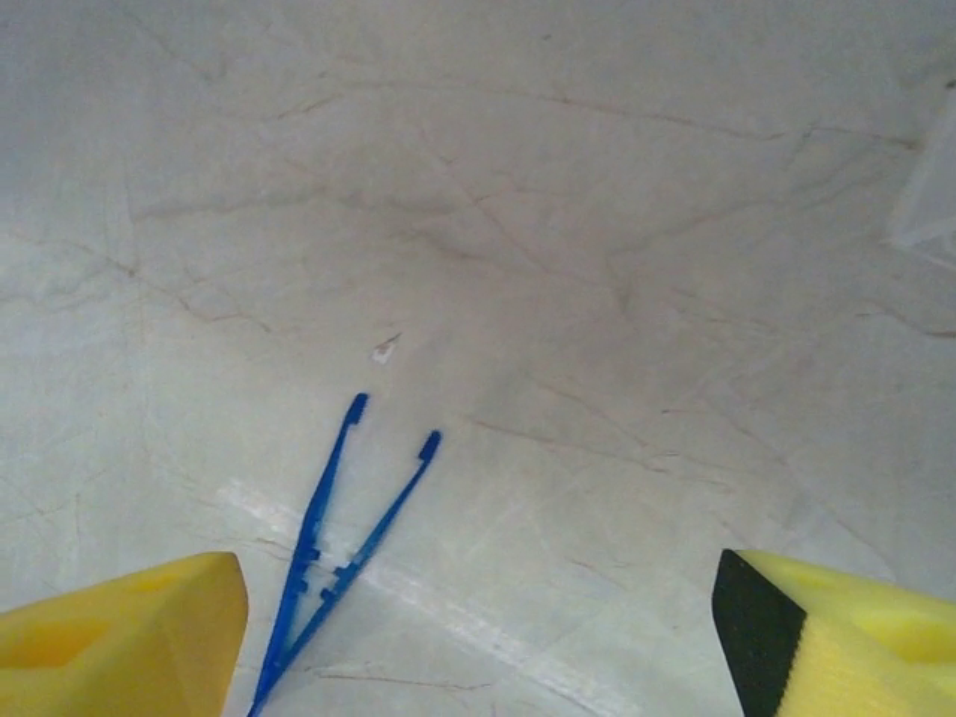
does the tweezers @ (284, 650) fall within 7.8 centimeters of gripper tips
no
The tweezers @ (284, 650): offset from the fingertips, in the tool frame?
6.0 centimeters to the left, then 8.8 centimeters down, then 5.4 centimeters forward
